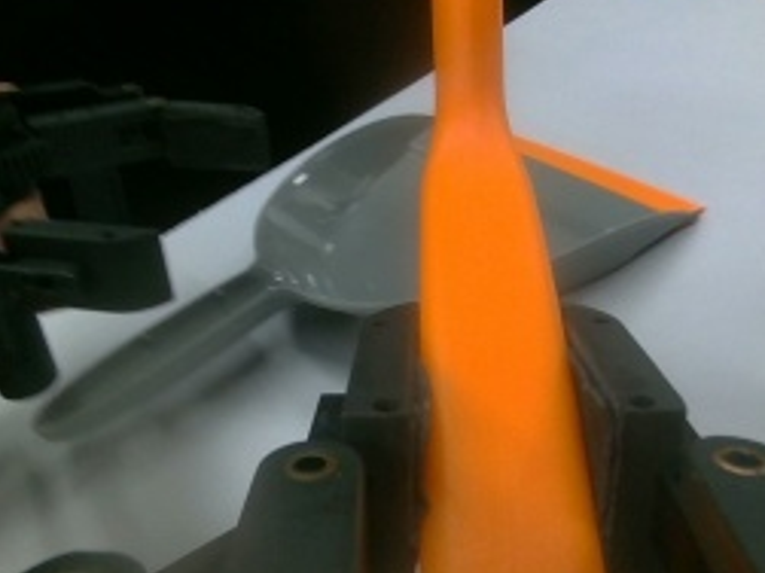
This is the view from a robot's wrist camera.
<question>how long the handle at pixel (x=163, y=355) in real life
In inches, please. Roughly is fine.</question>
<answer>4</answer>
